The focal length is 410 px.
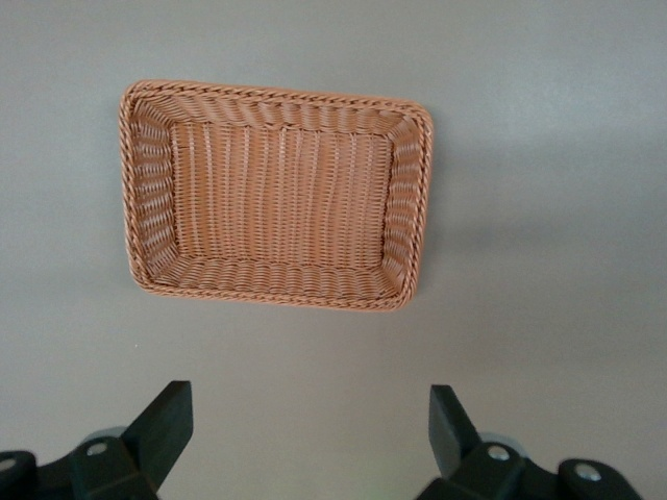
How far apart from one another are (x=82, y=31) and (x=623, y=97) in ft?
2.163

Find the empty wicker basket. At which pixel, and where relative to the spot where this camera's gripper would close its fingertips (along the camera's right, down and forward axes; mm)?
[276,94], offset (-55, -236, 271)

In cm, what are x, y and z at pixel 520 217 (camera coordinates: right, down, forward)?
(24.3, -4.9, 53.2)

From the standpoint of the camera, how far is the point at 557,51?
18.97 inches

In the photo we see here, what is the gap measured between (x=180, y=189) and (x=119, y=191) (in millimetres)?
83

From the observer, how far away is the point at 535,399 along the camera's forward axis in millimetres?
601

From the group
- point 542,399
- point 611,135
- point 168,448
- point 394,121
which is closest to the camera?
point 168,448

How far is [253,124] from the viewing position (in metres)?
0.491

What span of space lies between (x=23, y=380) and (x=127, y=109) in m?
0.441

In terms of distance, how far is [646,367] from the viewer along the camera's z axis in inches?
23.18

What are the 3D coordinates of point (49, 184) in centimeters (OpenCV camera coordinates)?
(-37.1, -9.0, 51.8)

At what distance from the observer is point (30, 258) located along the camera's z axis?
54.2 centimetres

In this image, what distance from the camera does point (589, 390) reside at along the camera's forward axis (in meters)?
0.598

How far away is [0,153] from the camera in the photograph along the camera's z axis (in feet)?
1.664

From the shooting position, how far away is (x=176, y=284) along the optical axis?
0.496 meters

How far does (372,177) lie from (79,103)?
37.3cm

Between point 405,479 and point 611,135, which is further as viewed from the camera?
point 405,479

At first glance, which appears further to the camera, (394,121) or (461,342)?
(461,342)
